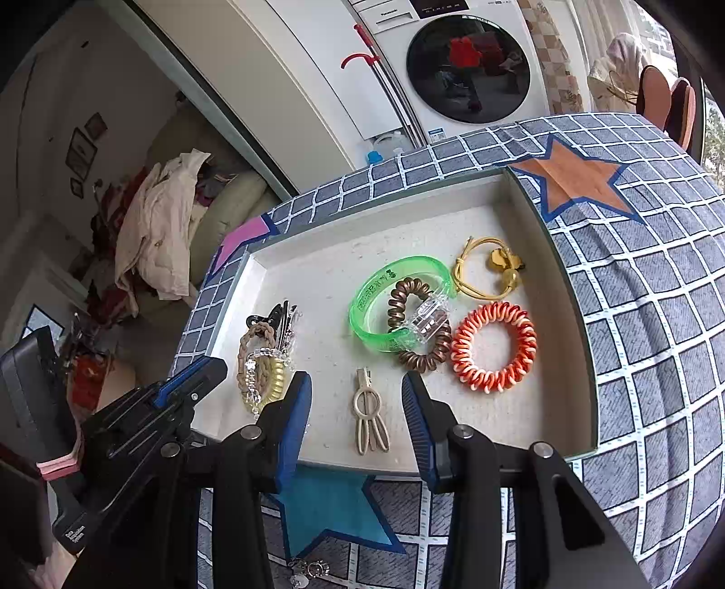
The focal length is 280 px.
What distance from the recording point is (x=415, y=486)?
135mm

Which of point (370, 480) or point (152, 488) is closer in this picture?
point (152, 488)

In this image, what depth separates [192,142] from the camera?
1.029 meters

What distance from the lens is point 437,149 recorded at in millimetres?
299

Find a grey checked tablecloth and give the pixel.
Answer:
[657, 295]

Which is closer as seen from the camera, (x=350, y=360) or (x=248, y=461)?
(x=248, y=461)

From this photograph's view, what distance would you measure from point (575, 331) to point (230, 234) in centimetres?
52.7

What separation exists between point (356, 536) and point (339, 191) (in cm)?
37.2

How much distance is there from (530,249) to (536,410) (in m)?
0.113

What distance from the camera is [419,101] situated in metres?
0.869

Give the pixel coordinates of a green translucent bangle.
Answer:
(385, 290)

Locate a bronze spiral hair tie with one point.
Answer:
(396, 316)

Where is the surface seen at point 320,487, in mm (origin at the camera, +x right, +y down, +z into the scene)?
(-23, 119, 159)

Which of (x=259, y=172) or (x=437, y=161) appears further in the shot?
(x=259, y=172)

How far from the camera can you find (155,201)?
2.819 feet

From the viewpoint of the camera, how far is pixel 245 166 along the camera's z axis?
1.034 metres

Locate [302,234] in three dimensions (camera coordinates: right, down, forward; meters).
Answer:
(-0.054, -0.078, 0.280)

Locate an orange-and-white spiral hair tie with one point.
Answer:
(494, 347)

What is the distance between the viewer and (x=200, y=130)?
1007 millimetres

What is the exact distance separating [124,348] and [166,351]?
121.2cm

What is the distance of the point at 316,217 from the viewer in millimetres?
351

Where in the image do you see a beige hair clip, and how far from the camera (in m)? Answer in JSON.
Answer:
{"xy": [369, 415], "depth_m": 0.166}
